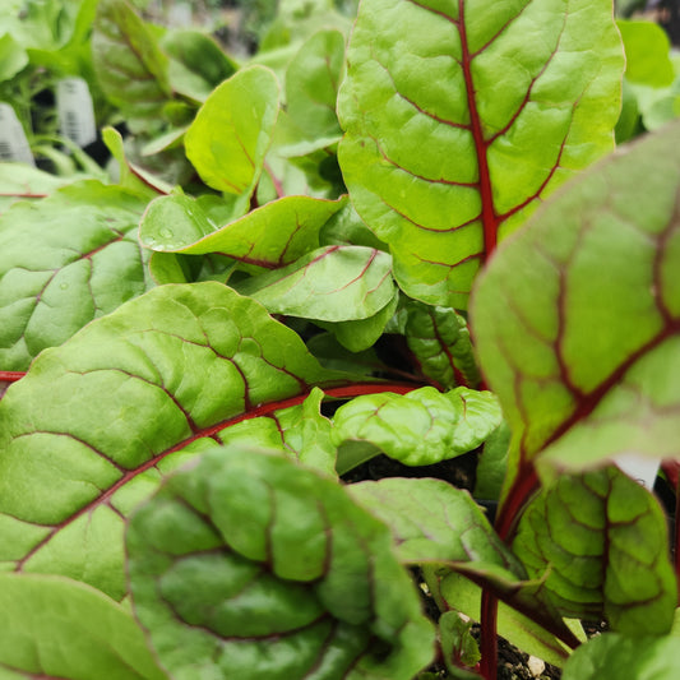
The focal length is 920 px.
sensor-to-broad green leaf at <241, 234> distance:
33 centimeters
